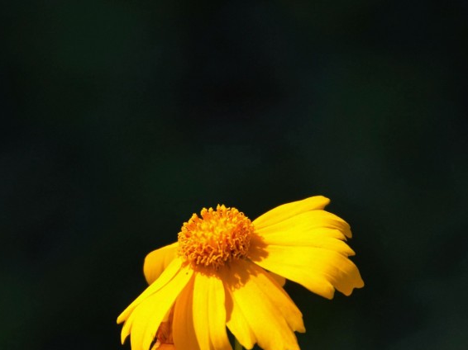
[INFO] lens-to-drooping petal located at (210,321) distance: 0.27 m
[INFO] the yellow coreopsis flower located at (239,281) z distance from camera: 0.29 m
